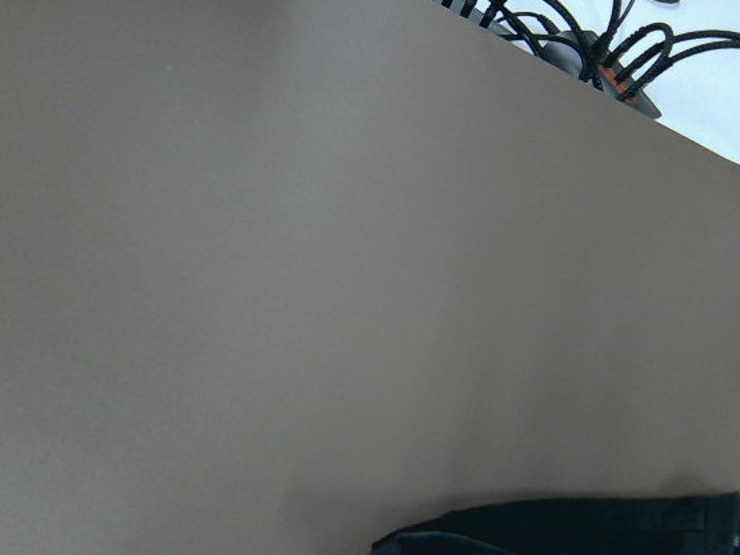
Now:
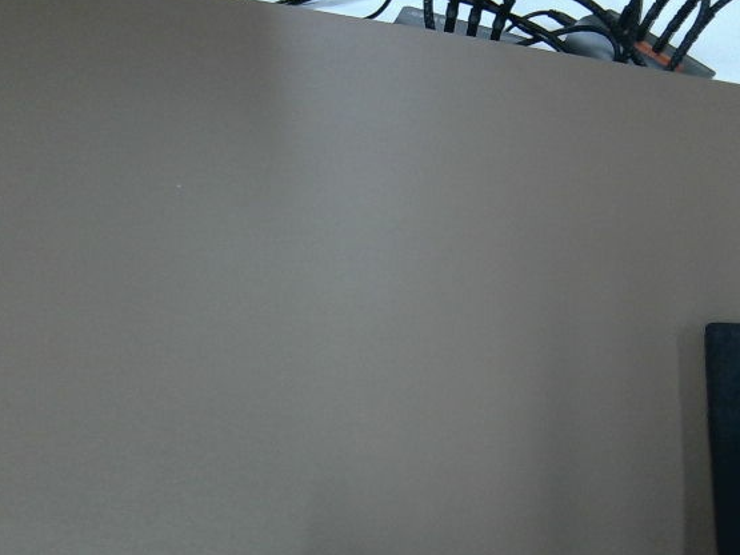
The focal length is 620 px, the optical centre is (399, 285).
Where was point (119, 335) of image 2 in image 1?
[87, 185]
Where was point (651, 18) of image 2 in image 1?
[621, 49]
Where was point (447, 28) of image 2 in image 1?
[445, 2]
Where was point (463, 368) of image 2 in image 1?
[379, 295]
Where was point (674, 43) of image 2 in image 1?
[634, 77]
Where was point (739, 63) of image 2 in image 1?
[684, 112]
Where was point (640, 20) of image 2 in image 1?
[611, 48]
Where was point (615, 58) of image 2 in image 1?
[580, 75]
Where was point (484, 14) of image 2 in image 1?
out of view
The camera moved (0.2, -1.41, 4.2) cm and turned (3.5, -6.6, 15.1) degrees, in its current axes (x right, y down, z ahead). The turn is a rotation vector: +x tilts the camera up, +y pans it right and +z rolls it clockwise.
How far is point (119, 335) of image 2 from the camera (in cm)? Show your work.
In image 1: (87, 185)
Lens distortion: small
With the camera's turn undone = (87, 185) rotated by (-3.5, 6.6, -15.1) degrees = (163, 298)
Disparity in x = 163 - 119 = 44 px
Pixels from centre = 163 - 399 = -236 px
Depth = (focal length * move right - pixels from centre * move ahead) / disparity = (620 * 0.2 - (-236) * 4.2) / 44 = (124 - (-991.2)) / 44 = 1115.2 / 44 = 25.3 cm
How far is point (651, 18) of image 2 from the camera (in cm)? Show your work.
In image 1: (621, 49)
Lens distortion: small
With the camera's turn undone = (621, 49) rotated by (-3.5, 6.6, -15.1) degrees = (631, 23)
Disparity in x = 631 - 651 = -20 px
Pixels from centre = 631 - 399 = 232 px
Depth = (focal length * move right - pixels from centre * move ahead) / disparity = (620 * 0.2 - 232 * 4.2) / (-20) = (124 - 974.4) / (-20) = -850.4 / (-20) = 42.5 cm
